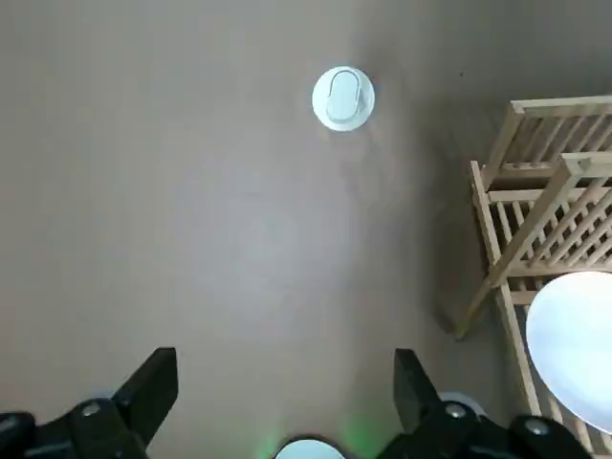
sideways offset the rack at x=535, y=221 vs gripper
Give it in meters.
Close to 0.231 m to the right.
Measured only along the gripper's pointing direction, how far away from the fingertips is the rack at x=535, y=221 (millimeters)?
About 219 mm along the axis.
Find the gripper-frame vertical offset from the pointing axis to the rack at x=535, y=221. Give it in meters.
Move 0.037 m up.
